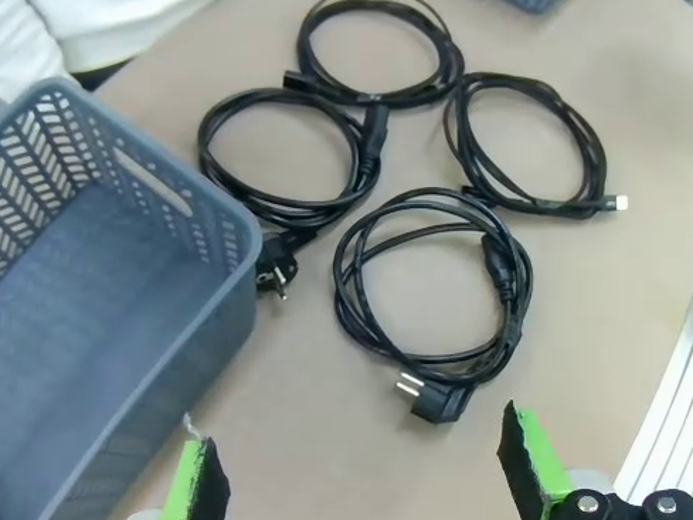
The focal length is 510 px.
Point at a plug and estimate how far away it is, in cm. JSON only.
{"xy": [441, 403], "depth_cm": 34.6}
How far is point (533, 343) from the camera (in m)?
0.41
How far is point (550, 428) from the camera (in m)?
0.38
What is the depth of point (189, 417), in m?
0.35
